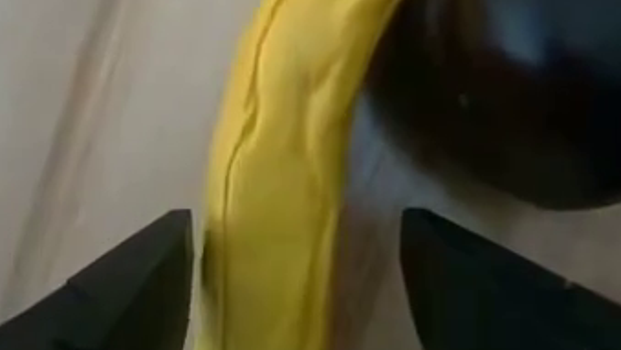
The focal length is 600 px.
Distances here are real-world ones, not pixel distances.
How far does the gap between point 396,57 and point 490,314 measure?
55 millimetres

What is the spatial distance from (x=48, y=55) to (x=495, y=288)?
0.110 m

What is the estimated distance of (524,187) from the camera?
104 mm

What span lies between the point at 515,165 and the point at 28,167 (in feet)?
0.339

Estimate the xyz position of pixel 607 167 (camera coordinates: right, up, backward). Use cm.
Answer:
(4.4, 0.1, -9.3)

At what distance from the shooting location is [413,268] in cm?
10.5

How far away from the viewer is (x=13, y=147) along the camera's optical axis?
5.19 inches

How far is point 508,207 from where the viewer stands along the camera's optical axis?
0.137 meters

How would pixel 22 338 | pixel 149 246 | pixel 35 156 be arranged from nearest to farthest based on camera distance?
pixel 22 338, pixel 149 246, pixel 35 156

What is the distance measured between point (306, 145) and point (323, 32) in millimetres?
20

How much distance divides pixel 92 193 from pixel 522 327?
9.6 centimetres

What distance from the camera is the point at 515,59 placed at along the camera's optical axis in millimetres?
90

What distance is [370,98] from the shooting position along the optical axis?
0.448 ft

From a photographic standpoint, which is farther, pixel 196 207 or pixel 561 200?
pixel 196 207

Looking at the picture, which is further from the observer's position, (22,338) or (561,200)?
(561,200)

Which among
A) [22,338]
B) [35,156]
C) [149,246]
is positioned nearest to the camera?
[22,338]

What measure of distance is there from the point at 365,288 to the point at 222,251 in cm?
4.5

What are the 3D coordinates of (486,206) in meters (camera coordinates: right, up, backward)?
(0.038, -0.007, -0.136)

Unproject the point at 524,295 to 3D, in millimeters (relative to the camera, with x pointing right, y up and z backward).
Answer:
(25, -14, -76)

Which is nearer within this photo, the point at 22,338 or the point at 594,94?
the point at 22,338

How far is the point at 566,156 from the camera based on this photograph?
94 mm

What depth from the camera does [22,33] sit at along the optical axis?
134mm

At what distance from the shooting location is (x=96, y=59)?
5.28 inches
